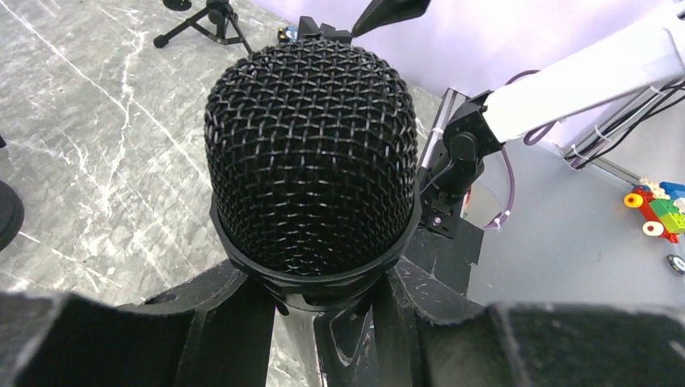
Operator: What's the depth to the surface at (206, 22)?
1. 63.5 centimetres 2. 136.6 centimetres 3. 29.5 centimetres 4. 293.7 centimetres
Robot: 1
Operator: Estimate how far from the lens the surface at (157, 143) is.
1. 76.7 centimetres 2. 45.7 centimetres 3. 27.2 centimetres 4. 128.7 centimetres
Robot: 2
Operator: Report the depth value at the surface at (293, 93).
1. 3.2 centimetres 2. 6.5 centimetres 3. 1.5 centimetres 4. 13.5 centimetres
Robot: 2
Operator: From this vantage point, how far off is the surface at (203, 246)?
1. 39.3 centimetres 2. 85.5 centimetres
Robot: 1
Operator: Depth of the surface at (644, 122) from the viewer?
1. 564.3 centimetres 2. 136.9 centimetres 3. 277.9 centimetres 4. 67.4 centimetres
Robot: 4
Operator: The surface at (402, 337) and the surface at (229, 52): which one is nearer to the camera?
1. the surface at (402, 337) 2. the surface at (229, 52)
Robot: 1
